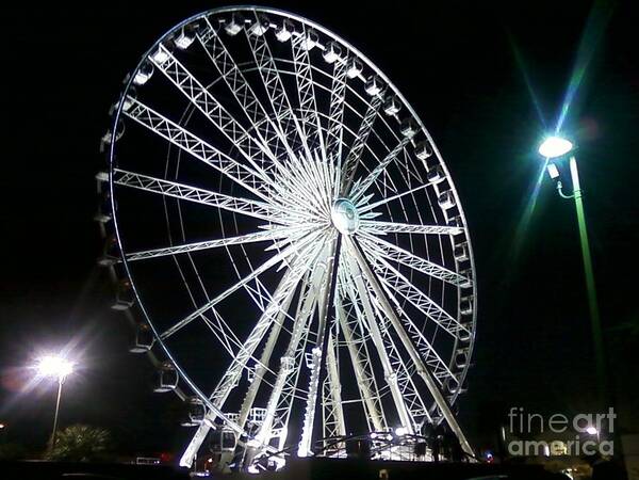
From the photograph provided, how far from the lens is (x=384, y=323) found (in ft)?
73.1

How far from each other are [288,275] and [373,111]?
25.8 feet

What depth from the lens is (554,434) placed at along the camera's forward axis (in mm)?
54125

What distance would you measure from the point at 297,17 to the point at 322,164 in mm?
5558

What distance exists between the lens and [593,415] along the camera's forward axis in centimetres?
3478

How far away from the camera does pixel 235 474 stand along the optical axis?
17.2 meters

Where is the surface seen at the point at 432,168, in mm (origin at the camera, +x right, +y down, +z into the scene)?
(4537, -2876, 25141)

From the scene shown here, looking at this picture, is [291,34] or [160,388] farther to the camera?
[291,34]

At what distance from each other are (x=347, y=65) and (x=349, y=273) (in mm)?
7920

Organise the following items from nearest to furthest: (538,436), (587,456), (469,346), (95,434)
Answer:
(587,456) → (469,346) → (95,434) → (538,436)

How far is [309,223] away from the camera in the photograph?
20141 millimetres

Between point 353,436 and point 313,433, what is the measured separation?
1.93 meters

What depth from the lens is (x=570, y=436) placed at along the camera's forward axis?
52062 mm

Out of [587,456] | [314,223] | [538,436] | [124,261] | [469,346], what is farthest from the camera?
[538,436]

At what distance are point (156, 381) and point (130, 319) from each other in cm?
178

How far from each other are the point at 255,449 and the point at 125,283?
624 centimetres

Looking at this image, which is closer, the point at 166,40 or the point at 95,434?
the point at 166,40

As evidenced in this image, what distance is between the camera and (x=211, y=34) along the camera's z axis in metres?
20.3

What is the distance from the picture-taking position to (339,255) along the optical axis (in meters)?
19.7

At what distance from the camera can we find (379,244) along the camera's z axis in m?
22.1

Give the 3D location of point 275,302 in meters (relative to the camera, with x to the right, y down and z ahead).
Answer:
(-1.34, 1.88, 18.98)

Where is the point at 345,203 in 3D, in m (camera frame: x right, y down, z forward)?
(0.85, -1.19, 20.39)

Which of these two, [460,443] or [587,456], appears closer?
[587,456]
